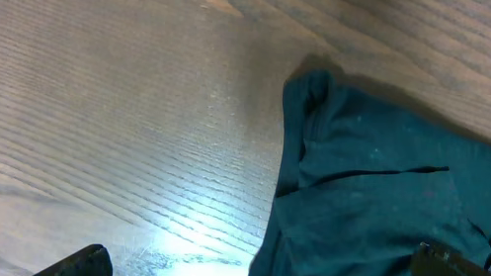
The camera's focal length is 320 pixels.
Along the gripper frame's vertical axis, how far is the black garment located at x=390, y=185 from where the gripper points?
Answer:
6.3 cm down
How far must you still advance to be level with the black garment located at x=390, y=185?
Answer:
13.8 cm
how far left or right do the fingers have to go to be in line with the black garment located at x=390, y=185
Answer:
9.9 cm right
